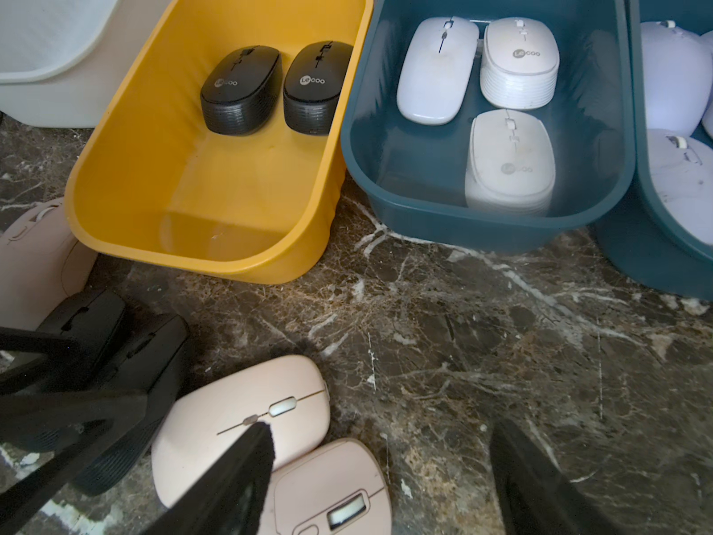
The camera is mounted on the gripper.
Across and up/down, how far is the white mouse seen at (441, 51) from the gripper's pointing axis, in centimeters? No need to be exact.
Right 5 cm, up 13 cm.
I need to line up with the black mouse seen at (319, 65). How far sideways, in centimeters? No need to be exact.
Left 5 cm.
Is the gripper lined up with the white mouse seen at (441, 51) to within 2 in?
Nope.
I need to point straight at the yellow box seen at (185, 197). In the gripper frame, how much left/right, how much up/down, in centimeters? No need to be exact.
Left 17 cm, up 2 cm.
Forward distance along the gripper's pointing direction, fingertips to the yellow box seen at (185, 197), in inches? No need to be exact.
7 in.
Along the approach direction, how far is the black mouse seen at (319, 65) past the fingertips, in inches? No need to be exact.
9 in.
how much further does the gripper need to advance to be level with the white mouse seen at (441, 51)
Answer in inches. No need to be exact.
9 in.
